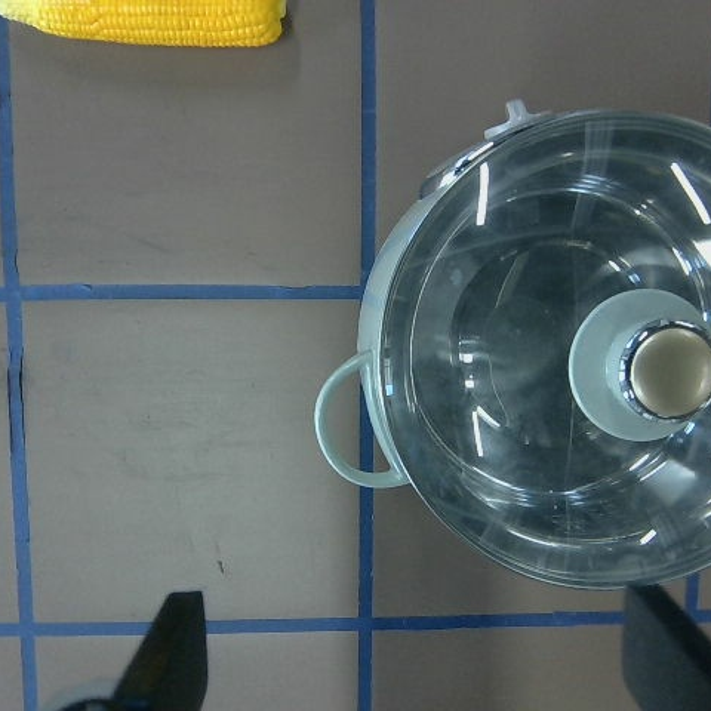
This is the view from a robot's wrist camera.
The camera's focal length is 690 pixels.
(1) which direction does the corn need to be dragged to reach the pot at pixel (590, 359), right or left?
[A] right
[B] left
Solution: [A]
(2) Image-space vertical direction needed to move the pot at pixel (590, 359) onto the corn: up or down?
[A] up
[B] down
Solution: [A]
